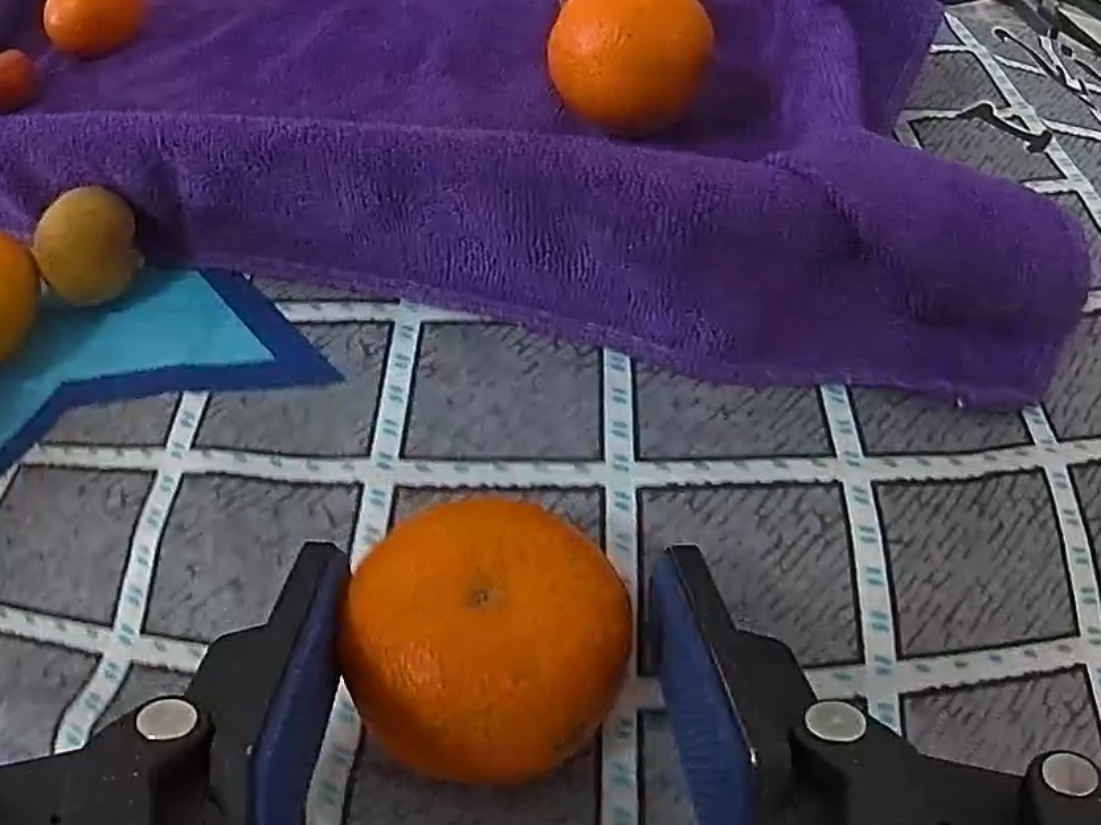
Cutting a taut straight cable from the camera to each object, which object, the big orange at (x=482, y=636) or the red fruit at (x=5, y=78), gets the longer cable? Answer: the red fruit
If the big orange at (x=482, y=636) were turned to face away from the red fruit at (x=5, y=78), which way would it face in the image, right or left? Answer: right
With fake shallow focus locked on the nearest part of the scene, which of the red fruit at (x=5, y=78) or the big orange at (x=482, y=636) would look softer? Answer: the red fruit
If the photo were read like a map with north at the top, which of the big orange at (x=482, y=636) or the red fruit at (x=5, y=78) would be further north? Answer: the red fruit
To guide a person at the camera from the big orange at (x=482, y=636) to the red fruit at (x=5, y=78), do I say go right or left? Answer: left
